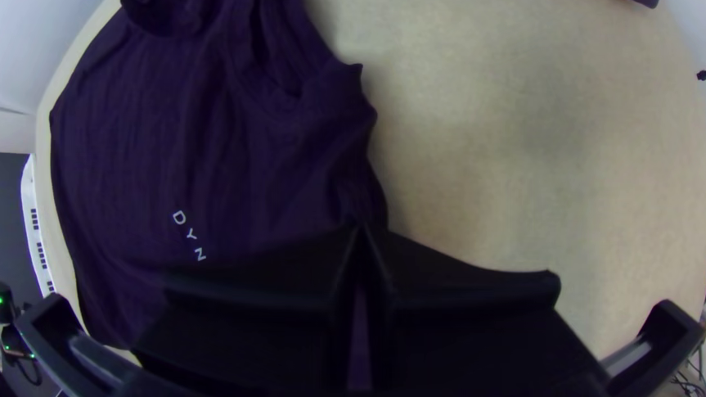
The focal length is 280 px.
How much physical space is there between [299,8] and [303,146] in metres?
0.090

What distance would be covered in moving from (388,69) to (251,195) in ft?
0.390

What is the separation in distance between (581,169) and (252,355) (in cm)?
19.6

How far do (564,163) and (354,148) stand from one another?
0.133m

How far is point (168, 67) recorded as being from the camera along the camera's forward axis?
0.187m

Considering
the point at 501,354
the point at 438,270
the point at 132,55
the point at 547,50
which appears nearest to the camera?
the point at 501,354

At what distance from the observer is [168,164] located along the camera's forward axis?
195 mm

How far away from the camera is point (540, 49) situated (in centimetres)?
13.4

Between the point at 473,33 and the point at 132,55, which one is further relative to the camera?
the point at 132,55

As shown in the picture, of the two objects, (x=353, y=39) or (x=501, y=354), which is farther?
(x=353, y=39)

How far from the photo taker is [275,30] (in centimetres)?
14.8

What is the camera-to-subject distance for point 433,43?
151 mm

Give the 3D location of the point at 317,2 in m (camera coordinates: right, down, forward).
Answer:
(-0.027, -0.138, 0.165)

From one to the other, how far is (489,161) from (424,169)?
0.132 ft

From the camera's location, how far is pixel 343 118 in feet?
0.478

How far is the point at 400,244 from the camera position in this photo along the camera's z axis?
0.254 feet

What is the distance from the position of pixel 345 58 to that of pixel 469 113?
86 mm

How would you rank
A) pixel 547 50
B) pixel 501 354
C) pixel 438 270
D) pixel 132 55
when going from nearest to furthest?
pixel 501 354
pixel 438 270
pixel 547 50
pixel 132 55

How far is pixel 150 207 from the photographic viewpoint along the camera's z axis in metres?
0.207

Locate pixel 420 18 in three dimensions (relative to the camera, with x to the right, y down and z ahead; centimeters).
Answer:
(4.3, -11.5, 15.1)

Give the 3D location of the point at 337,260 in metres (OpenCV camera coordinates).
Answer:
(-0.004, 0.015, 0.067)

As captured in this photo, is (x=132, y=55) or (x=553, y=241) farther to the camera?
(x=132, y=55)

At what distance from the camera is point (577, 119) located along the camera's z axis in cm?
13.4
